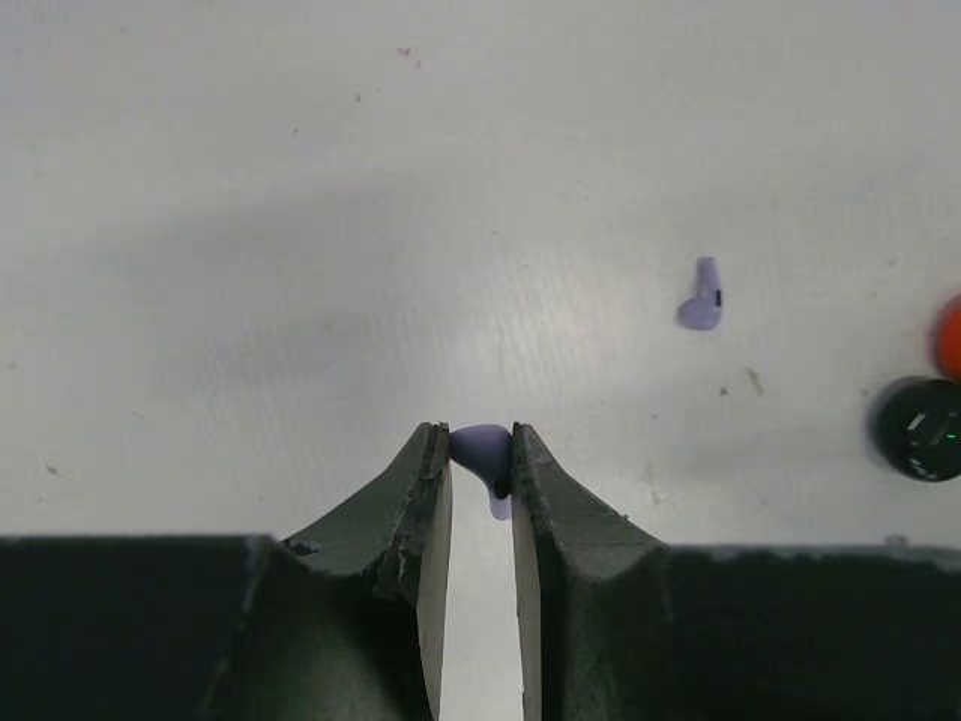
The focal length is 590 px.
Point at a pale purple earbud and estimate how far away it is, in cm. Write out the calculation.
Pixel: (698, 314)
Opposite edges: (700, 259), (700, 329)
Apparent size = 329 - 259 = 70 px
True size ≈ 3.2 cm
Distance = focal length · true size / apparent size = 590 · 3.2 / 70 = 27.0 cm
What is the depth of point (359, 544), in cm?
7.5
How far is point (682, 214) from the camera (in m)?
0.264
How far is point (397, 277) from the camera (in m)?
0.256
